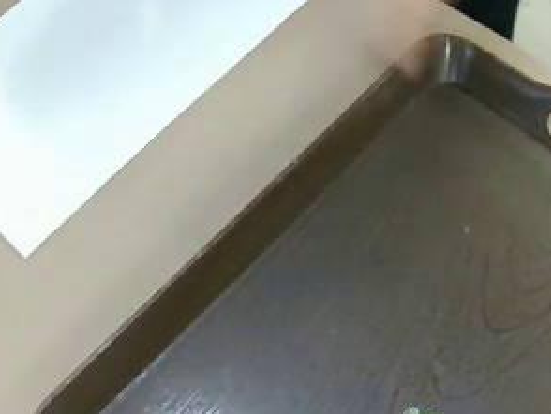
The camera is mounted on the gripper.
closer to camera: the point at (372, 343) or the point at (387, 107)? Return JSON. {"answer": "point at (372, 343)"}
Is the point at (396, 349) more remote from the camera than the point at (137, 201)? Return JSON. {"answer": false}
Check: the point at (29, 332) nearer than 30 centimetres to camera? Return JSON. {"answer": false}
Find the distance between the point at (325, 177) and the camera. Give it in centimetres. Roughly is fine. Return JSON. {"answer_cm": 43}
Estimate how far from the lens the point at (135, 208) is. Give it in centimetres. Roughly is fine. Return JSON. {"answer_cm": 44}
